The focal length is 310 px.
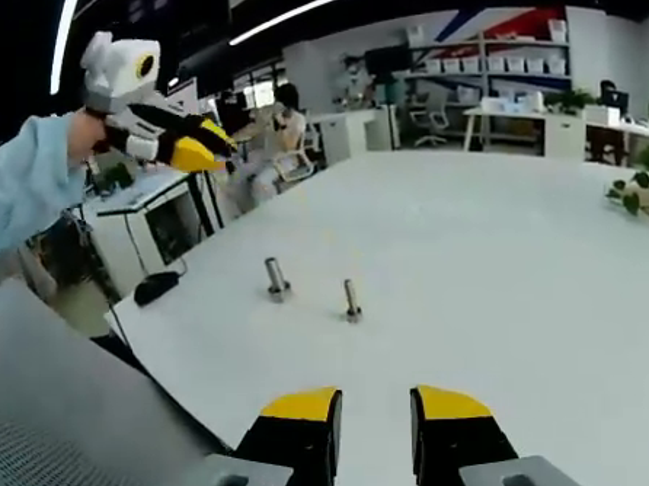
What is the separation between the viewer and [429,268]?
1.433ft

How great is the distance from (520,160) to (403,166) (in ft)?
1.253

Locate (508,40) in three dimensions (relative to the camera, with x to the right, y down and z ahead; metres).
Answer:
(3.026, -3.602, 3.719)

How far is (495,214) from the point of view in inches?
21.05

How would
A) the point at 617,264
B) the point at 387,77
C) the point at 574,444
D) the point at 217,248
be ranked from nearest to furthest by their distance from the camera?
the point at 574,444, the point at 617,264, the point at 217,248, the point at 387,77

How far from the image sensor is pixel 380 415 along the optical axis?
25.1 centimetres

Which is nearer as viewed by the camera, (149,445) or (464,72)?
(149,445)

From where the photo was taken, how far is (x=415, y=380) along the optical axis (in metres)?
0.277

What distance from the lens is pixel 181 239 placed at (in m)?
2.671

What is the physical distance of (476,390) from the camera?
0.243 meters

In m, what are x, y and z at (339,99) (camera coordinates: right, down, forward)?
(0.239, -2.837, 5.599)

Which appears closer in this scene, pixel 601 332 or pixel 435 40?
pixel 601 332

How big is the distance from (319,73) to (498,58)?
11.352ft

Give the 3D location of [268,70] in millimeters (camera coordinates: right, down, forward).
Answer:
(-1278, -3623, 5678)

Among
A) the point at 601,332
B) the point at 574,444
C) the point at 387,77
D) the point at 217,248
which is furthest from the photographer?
the point at 387,77

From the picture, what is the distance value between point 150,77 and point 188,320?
14.52 inches

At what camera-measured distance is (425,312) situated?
1.178ft

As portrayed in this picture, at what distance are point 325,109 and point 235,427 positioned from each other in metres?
6.257

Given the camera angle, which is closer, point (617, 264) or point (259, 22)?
point (617, 264)

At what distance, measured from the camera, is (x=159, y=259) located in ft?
7.362

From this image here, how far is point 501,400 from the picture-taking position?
0.222m

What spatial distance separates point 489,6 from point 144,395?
6.243 metres

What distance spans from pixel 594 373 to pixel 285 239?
58.6 centimetres
